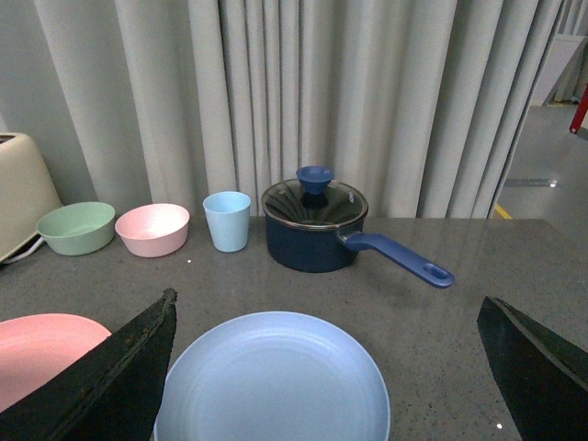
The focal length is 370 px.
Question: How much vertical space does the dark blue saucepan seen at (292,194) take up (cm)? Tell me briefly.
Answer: It's 13.3 cm tall.

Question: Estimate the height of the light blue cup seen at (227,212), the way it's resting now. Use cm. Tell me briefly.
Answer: It's 8.2 cm tall.

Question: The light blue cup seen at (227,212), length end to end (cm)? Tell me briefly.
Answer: About 10.9 cm, I think.

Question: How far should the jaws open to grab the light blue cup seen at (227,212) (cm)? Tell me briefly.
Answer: Around 6.5 cm, I'd say.

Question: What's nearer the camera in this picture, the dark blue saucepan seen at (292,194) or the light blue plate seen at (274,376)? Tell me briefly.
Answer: Closer: the light blue plate

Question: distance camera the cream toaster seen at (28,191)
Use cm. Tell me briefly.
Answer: 61.2 cm from the camera.

